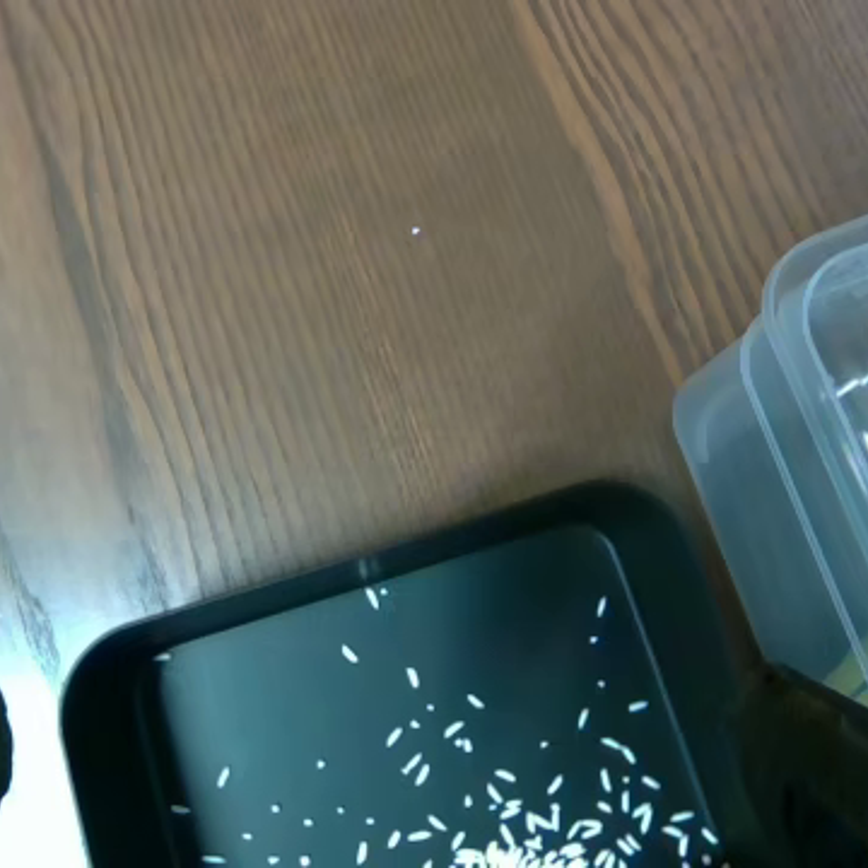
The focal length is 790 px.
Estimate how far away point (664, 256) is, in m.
0.286
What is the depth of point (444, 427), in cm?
27.5
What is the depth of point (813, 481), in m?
0.184
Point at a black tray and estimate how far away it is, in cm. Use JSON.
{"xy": [223, 688], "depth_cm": 25.7}
